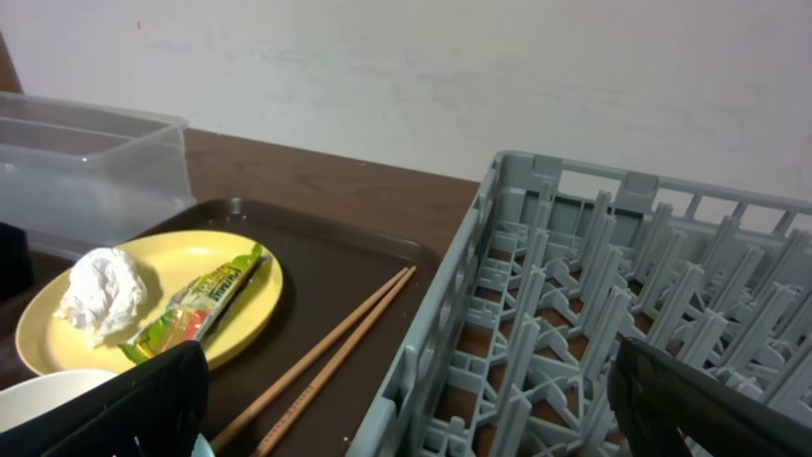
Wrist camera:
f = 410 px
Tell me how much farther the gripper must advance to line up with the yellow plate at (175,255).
27.7 centimetres
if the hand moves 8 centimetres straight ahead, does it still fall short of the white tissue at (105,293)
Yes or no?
yes
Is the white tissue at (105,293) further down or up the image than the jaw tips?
up
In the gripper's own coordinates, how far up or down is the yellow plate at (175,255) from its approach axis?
down: 12.0 centimetres
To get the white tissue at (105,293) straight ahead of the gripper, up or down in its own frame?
down
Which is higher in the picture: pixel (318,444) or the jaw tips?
the jaw tips
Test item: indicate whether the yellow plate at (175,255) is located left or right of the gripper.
left
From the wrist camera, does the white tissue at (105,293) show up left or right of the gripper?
left
